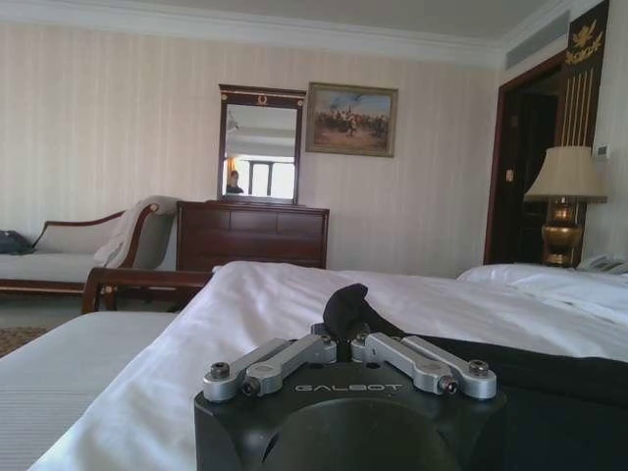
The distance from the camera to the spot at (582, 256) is 248.3 centimetres.
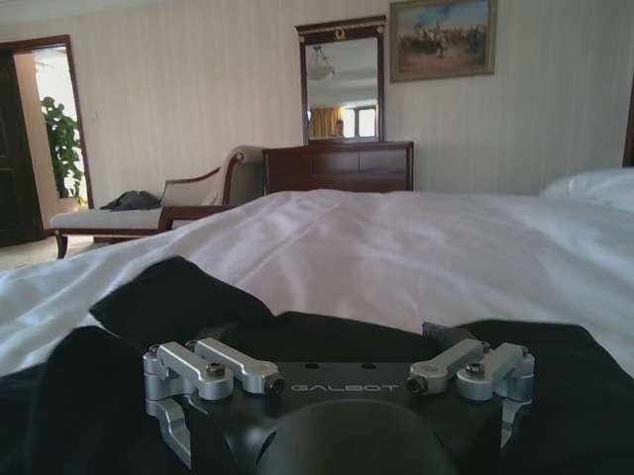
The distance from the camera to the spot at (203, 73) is 357.3 centimetres.
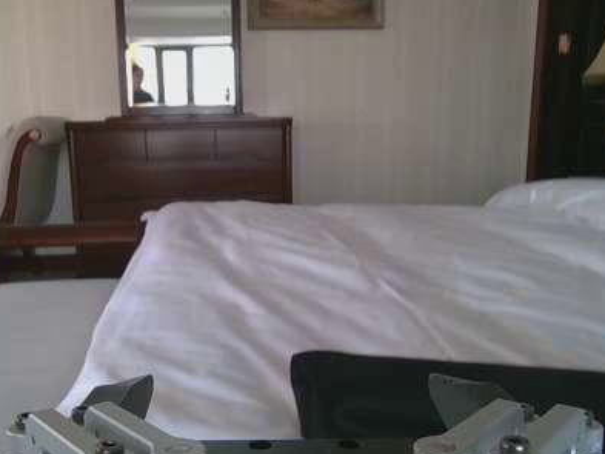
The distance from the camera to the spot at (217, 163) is 318.7 centimetres.
